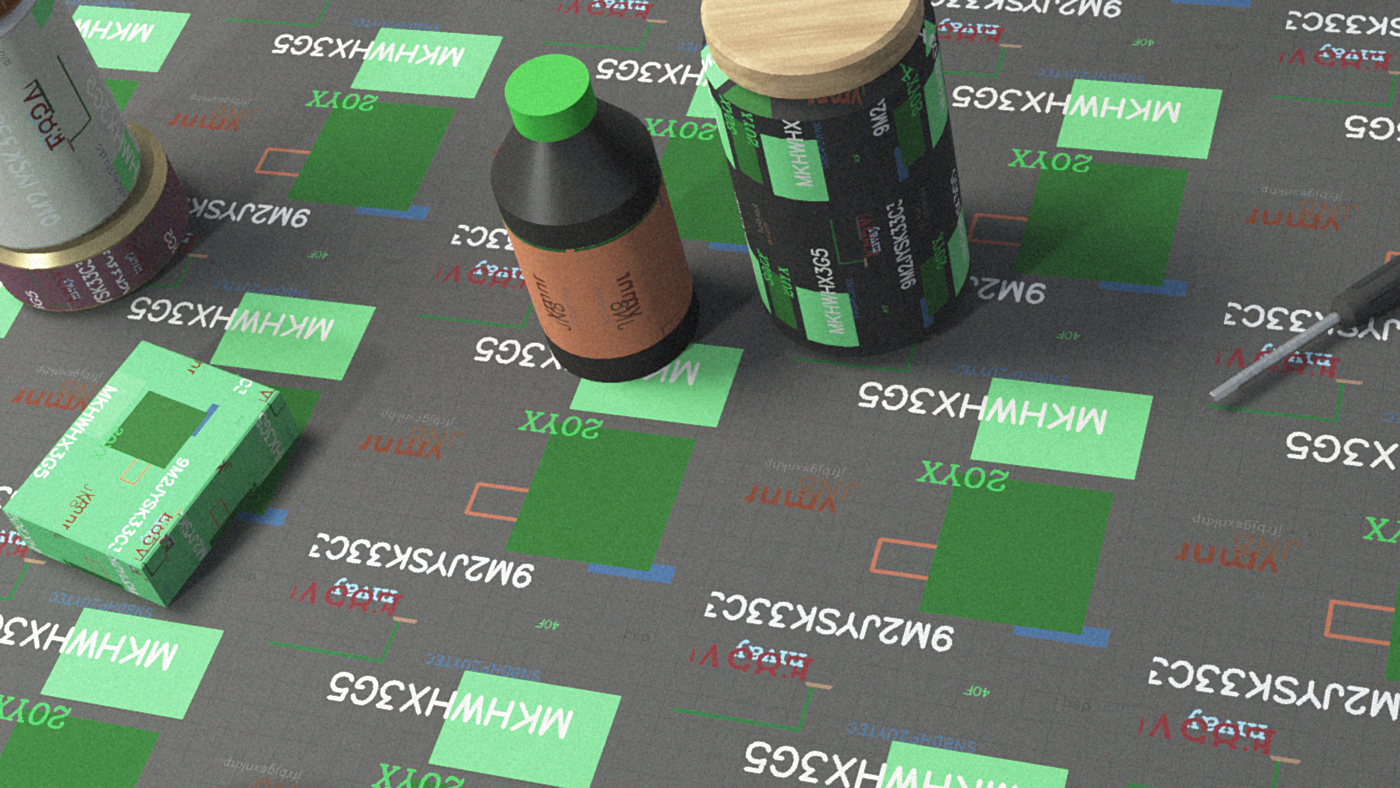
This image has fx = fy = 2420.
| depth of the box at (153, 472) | 90.0 cm |
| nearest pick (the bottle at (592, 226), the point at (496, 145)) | the bottle at (592, 226) |
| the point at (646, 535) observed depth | 87.4 cm |
